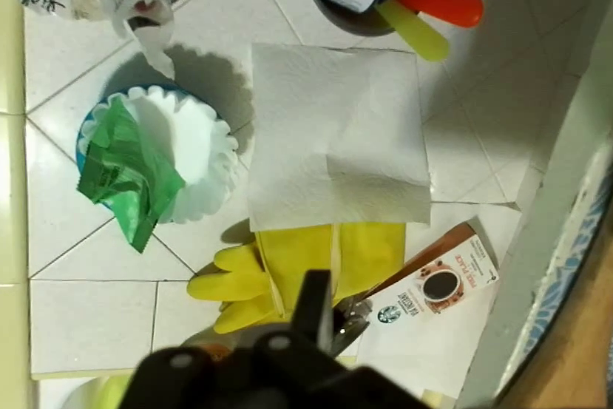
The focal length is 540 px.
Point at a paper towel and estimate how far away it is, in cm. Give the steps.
Pixel: (338, 172)
Edges: (331, 50), (340, 222)
Span in pixels = sqrt((340 - 331)**2 + (222 - 50)**2) = 172 px
Physical span ~ 15.9 cm
Distance from the camera = focal length * physical span / span in pixels = 540 * 15.9 / 172 = 49.9 cm
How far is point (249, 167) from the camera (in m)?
0.513
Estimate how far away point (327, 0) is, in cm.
38.3
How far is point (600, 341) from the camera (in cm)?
20.2
